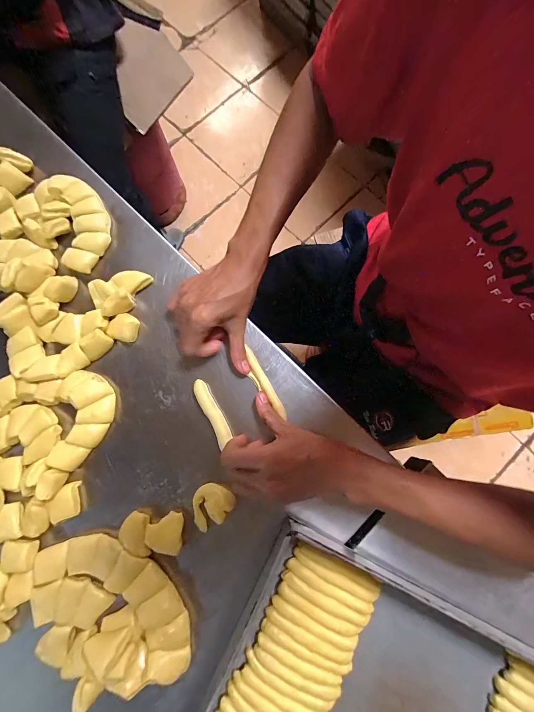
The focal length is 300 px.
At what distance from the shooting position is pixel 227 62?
1569 mm

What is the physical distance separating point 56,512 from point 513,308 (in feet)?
1.680

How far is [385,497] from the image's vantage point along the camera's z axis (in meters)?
0.311

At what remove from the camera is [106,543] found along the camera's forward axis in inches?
13.75

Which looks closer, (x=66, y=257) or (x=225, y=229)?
(x=66, y=257)

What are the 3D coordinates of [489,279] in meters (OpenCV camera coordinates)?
(0.174, -0.060, 0.236)

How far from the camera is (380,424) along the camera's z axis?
0.467 meters

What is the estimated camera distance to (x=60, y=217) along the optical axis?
417 mm

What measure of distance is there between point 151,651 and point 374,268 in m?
0.552

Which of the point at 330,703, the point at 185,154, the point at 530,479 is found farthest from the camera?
the point at 185,154

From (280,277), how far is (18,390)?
0.418m

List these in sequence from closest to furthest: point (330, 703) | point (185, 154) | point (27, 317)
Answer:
1. point (330, 703)
2. point (27, 317)
3. point (185, 154)

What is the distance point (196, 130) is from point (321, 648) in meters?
1.813

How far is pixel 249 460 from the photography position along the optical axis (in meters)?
0.315

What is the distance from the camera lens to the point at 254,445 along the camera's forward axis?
35.9 centimetres

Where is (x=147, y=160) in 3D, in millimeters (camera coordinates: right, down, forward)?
(-394, -647, 997)

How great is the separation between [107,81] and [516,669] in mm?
1299

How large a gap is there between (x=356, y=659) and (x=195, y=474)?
0.877 ft

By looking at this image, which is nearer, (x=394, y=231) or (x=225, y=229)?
(x=394, y=231)

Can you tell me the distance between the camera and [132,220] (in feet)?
1.462

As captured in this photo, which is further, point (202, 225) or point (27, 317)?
point (202, 225)

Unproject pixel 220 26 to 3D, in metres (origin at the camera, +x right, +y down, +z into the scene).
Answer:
(-0.245, -1.732, 1.584)

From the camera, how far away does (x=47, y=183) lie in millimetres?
433
